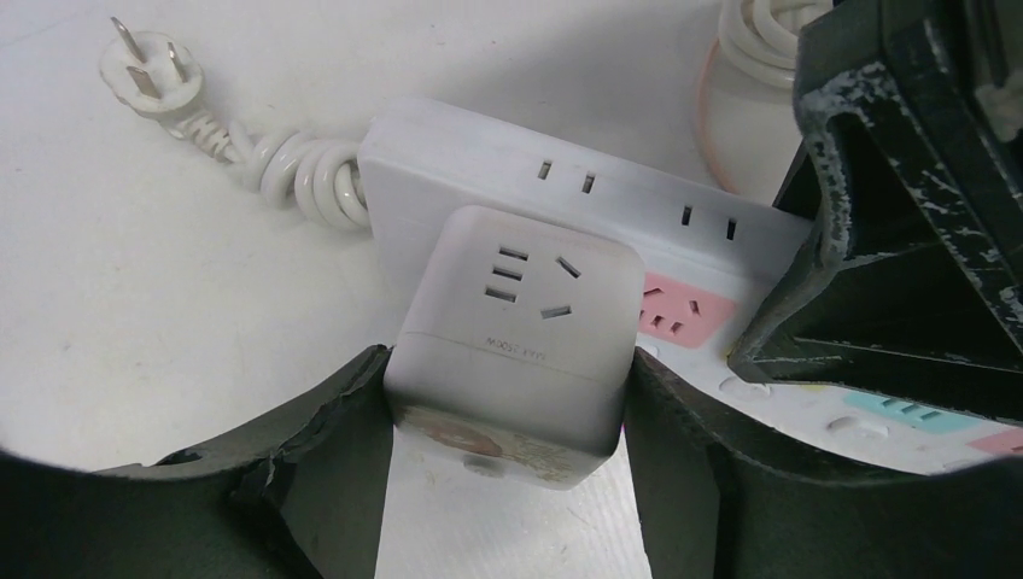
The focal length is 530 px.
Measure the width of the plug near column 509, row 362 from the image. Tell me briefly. Close to 5.8 centimeters.
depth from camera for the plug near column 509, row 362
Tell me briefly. It's 13.3 centimeters away.
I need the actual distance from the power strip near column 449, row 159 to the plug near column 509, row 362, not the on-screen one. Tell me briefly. Around 6.4 centimeters, point to point.
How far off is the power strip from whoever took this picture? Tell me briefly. Around 15.5 centimeters.
